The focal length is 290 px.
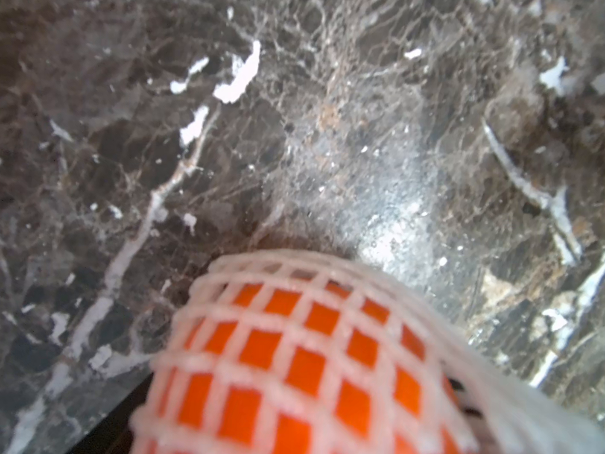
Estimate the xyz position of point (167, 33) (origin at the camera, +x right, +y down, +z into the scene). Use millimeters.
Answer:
(-42, -56, 86)

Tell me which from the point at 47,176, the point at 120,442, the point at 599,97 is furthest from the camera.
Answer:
the point at 599,97

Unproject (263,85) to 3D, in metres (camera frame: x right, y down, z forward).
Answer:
(-0.013, -0.044, 0.093)

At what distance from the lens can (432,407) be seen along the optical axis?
0.196 ft

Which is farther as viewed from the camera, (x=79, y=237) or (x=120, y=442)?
(x=79, y=237)

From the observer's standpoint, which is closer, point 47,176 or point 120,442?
point 120,442

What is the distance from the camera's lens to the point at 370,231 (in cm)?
10.7

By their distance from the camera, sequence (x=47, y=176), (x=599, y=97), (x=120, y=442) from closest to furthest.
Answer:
(x=120, y=442), (x=47, y=176), (x=599, y=97)

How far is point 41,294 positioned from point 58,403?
0.123ft

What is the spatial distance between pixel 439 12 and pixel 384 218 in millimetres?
70

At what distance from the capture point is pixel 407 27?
9.6cm

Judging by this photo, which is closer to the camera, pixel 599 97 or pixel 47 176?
pixel 47 176

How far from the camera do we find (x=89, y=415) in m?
0.104

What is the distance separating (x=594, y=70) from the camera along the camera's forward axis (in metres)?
0.110

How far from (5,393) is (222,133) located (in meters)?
0.110

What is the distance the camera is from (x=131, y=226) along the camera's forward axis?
94mm

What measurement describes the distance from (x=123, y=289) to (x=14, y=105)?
6.1 centimetres

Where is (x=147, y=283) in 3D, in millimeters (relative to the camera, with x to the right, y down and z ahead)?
(-53, 18, 99)

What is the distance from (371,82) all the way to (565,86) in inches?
3.08

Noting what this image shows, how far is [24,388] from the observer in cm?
9.9

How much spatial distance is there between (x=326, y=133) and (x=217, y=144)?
3.7 centimetres

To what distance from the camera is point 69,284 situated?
0.095 meters

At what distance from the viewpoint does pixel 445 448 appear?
57mm
